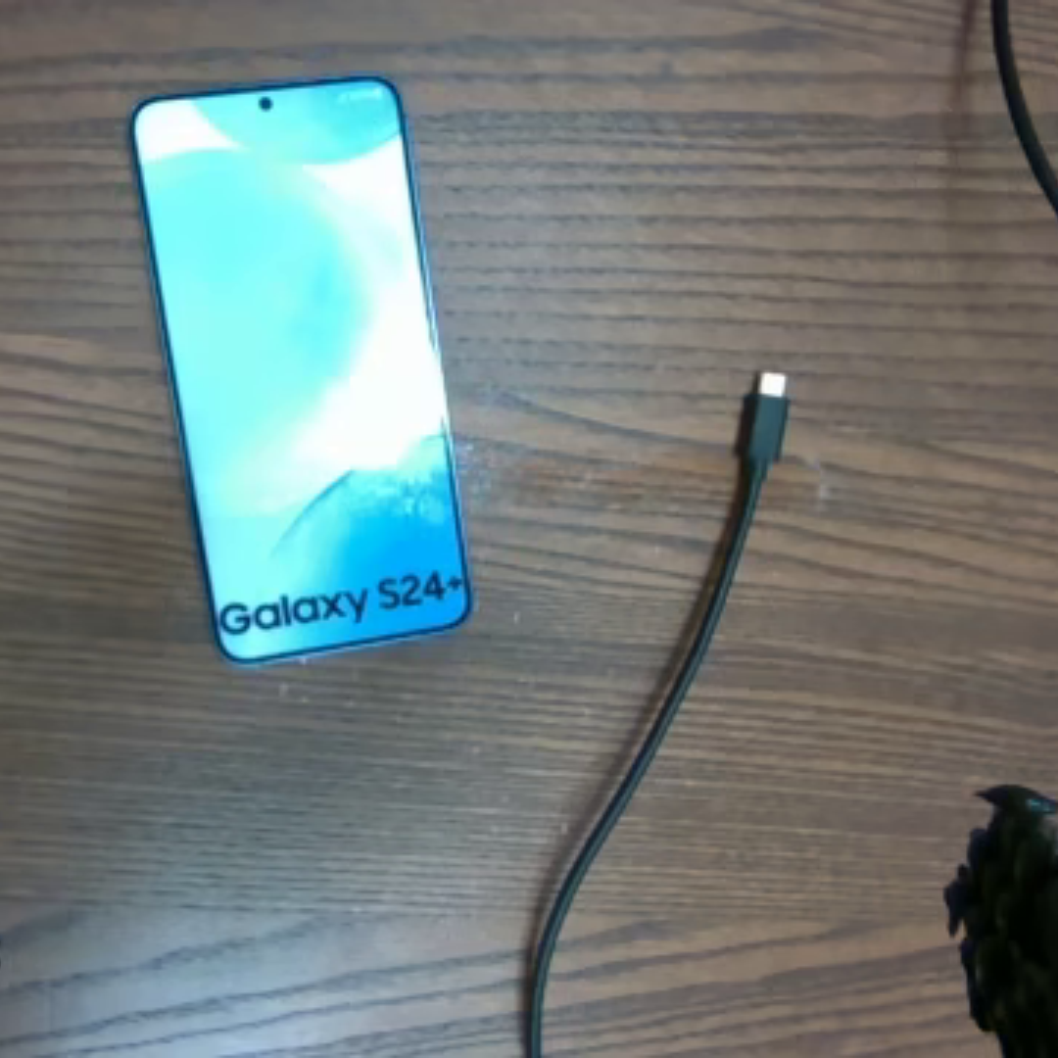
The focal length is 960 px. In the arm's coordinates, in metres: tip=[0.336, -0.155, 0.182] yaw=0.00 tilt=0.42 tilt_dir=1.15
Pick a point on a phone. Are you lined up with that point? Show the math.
Phone: pixel (304, 371)
Going straight down, the gripper lands at: (330, 601)
Gap right in the image ≈ -0.007 m
Gap up in the image ≈ 0.065 m
Image right, in the arm's axes = (cos(yaw), sin(yaw)) = (cos(0.00), sin(0.00)) = (1.000, 0.000)
Image up, in the arm's axes = (-sin(yaw), cos(yaw)) = (0.000, 1.000)
Move = gap right × image right + gap up × image up = -0.007 × (1.000, 0.000) + 0.065 × (0.000, 1.000) = (-0.007, 0.065) m
Target = tip + move = (0.336, -0.155) + (-0.007, 0.065) = (0.329, -0.090) m
Distance to move = √((-0.007)² + 0.065²) = 0.065 m
Lined up (within 0.02 m)? 0.065 ≥ 0.02, so no
